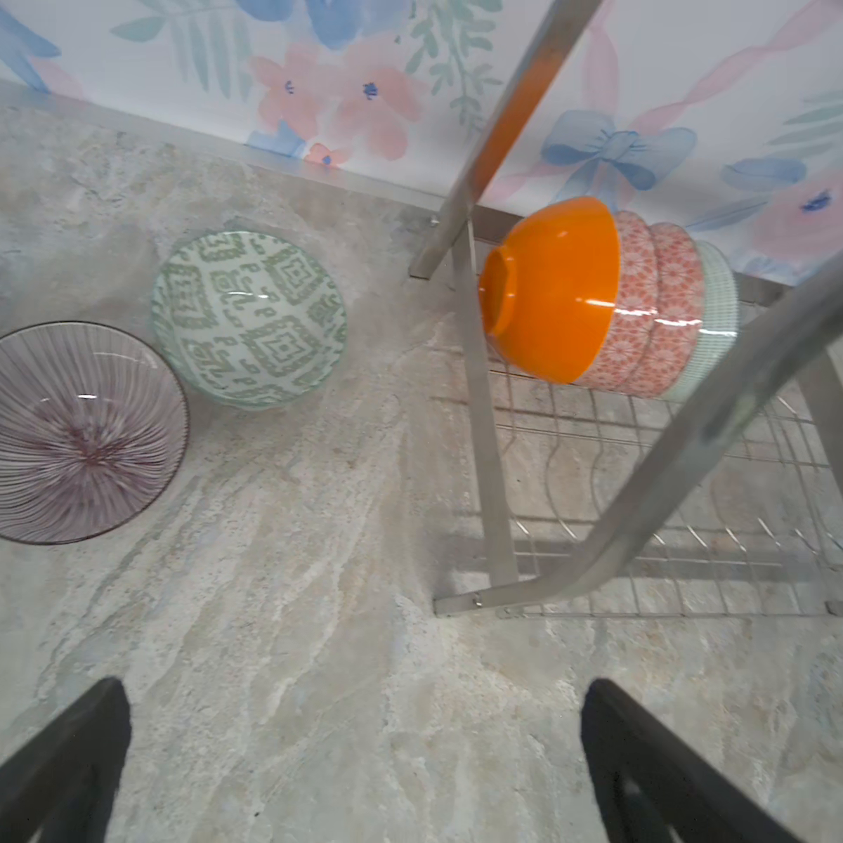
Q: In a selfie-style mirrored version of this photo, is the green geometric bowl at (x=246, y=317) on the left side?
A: no
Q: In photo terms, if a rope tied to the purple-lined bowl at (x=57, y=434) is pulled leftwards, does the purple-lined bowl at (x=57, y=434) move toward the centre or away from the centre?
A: away from the centre
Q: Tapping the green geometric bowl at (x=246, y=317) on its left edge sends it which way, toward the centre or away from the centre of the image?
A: toward the centre
